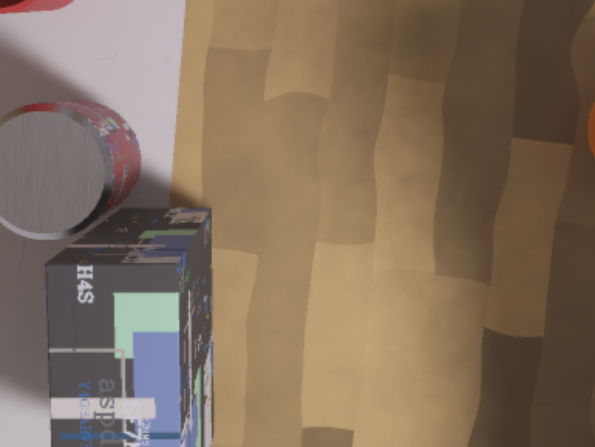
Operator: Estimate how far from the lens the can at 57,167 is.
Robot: 0.506 meters.
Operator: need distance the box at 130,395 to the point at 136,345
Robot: 0.023 meters.
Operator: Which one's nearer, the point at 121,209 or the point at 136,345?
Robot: The point at 136,345.
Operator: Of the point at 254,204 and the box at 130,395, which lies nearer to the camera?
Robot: The box at 130,395.
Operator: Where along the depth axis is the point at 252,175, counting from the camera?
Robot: 0.619 meters.
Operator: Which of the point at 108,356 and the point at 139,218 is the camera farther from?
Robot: The point at 139,218.
